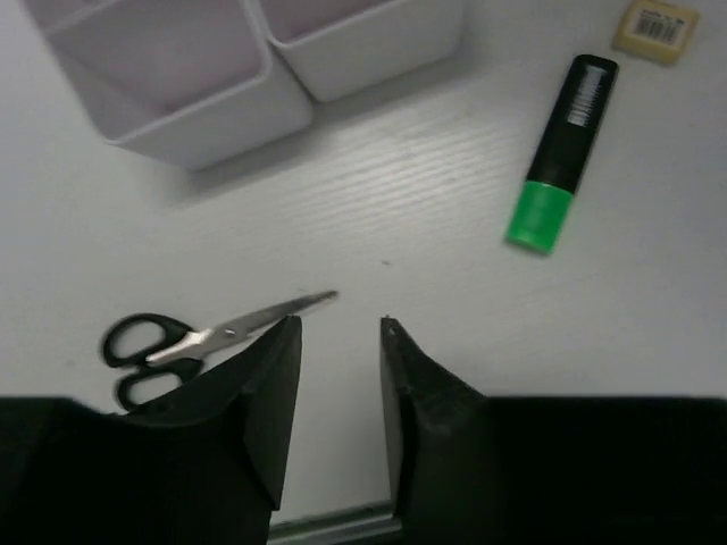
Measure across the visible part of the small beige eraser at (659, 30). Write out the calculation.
Real span ~ 3.4 cm
Edges: (622, 19), (689, 40)
Span in the image = sqrt((689 - 622)**2 + (40 - 19)**2) = 70 px
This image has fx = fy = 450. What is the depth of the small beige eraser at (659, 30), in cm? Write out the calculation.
Distance from the camera = focal length * real span / span in the image = 450 * 3.4 / 70 = 21.9 cm
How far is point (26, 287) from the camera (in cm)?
30.6
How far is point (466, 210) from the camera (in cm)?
25.3
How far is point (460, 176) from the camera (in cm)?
25.3
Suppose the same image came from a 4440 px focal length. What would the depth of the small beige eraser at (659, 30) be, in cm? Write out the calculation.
Distance from the camera = focal length * real span / span in the image = 4440 * 3.4 / 70 = 215.7 cm
